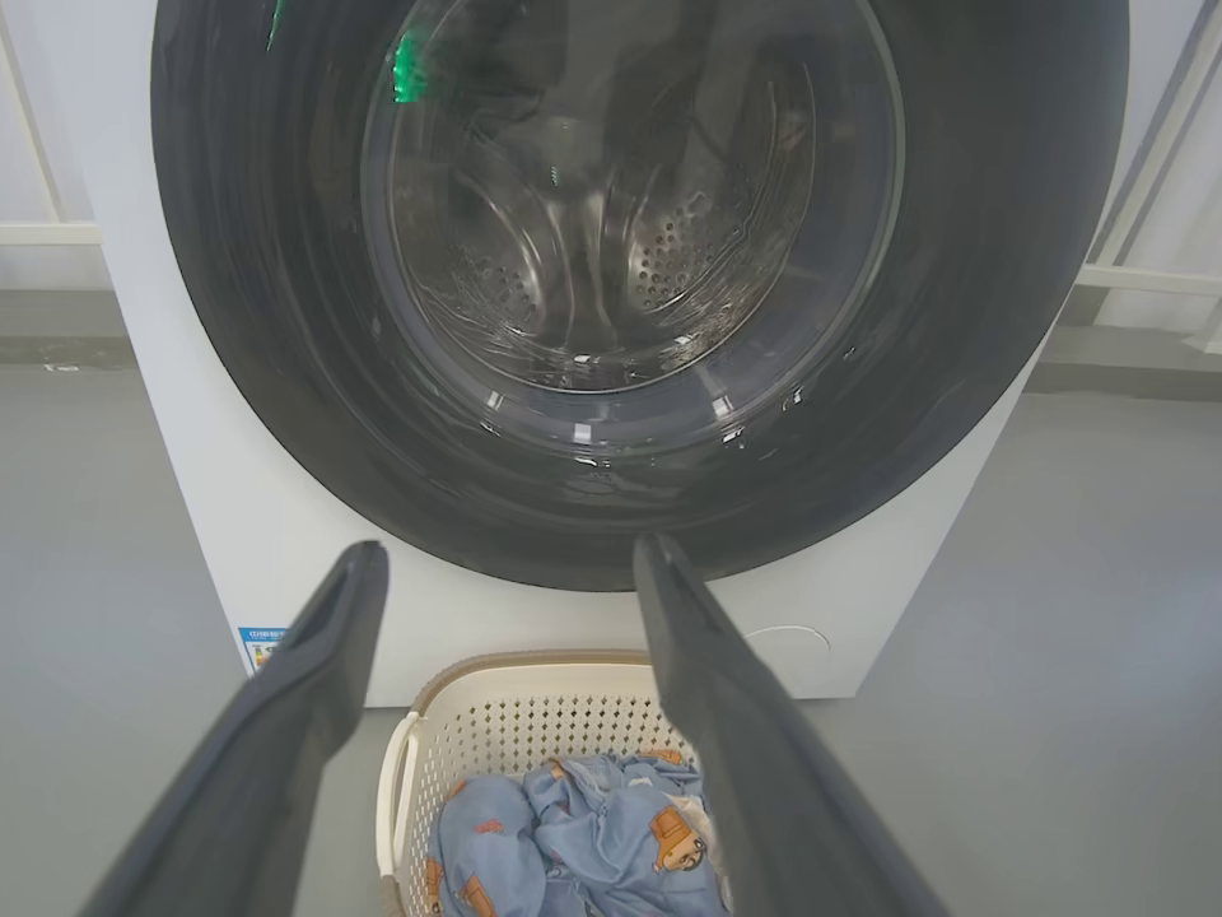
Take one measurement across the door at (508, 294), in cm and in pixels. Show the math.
Physical span ≈ 45.2 cm
Edges: (190, 294), (1064, 294)
Span in the image = 1064 - 190 = 874 px
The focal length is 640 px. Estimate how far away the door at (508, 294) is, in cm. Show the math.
Distance from the camera = focal length × physical span / span in the image = 640 × 45.2 / 874 = 33.1 cm
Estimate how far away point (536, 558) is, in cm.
43.5
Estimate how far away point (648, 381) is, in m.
0.445
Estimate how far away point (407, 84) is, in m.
0.317
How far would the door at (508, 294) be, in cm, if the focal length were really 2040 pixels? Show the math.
Distance from the camera = focal length × physical span / span in the image = 2040 × 45.2 / 874 = 105.5 cm
